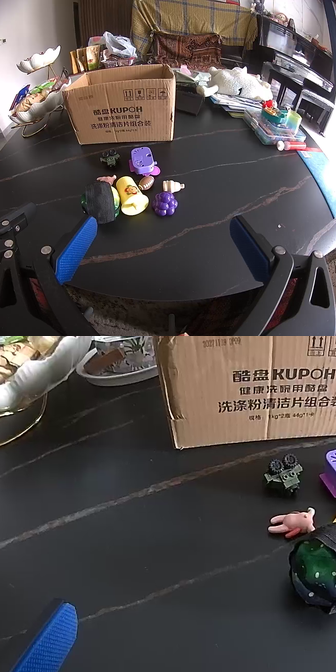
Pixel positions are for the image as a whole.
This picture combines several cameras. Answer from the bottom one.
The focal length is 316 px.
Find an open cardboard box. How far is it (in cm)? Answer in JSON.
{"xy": [273, 371], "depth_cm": 27.6}
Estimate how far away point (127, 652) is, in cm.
21.9
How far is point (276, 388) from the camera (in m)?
0.292
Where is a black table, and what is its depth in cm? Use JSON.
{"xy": [114, 565], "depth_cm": 26.9}
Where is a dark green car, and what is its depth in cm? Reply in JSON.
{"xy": [283, 477], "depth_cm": 28.8}
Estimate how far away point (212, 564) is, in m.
0.262
